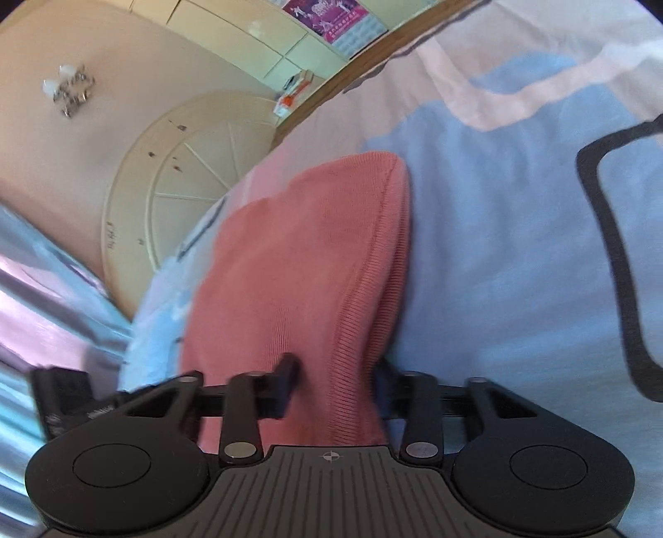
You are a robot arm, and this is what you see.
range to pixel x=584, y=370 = 82 millimeters
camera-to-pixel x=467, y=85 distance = 174 millimeters
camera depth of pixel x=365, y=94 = 280 millimeters
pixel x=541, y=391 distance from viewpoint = 93 millimeters
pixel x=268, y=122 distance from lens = 1951 millimeters
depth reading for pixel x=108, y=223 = 1056 millimeters
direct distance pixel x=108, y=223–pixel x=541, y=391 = 1435 millimeters
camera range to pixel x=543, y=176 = 117 millimeters
